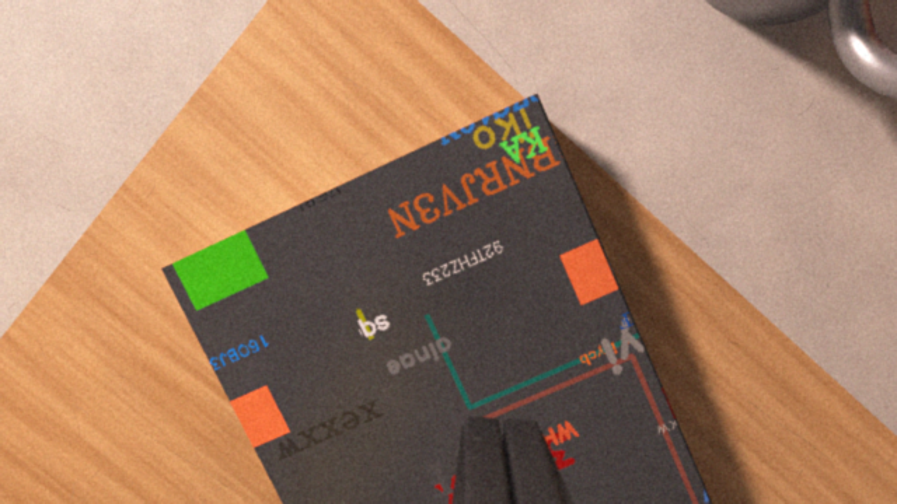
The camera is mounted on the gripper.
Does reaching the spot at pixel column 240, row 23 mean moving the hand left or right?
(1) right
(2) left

(2) left

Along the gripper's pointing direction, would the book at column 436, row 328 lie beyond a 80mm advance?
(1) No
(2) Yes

(1) No

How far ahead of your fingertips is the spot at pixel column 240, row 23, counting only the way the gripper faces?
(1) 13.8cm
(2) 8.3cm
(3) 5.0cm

(2) 8.3cm

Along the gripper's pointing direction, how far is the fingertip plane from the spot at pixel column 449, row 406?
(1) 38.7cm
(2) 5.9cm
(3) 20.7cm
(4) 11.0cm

(2) 5.9cm

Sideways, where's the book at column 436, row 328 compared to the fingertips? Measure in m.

0.016m to the left.

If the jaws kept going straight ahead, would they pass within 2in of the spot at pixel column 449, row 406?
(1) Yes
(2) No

(1) Yes

